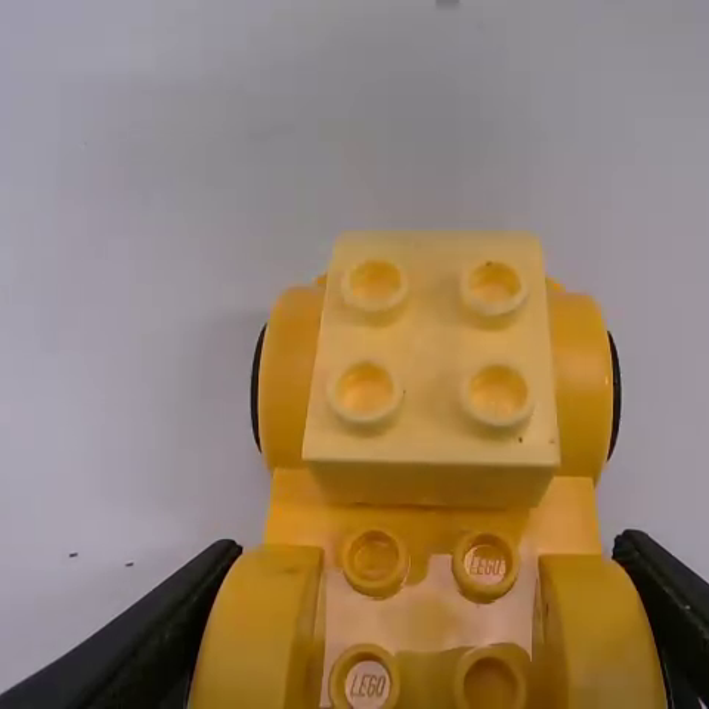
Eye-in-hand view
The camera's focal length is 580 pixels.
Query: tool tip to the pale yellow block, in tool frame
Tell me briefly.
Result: It needs 0.0 centimeters left, 4.0 centimeters up and 0.3 centimeters forward.
